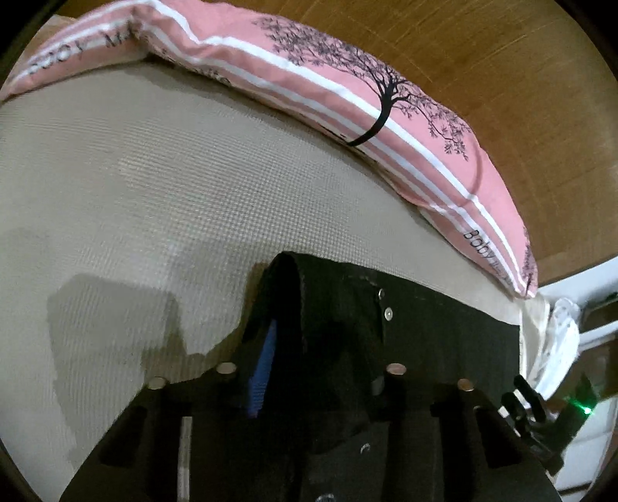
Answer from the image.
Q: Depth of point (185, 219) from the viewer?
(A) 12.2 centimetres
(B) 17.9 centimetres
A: A
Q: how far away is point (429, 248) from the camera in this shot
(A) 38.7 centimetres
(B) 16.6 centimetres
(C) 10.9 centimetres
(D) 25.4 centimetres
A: D
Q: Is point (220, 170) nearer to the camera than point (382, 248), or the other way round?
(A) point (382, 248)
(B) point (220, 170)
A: B
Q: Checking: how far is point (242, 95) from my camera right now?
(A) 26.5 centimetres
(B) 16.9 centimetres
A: B
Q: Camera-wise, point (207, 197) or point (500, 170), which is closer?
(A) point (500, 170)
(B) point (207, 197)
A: B
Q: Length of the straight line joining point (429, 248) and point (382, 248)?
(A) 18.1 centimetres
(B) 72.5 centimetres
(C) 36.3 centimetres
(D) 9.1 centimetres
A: D
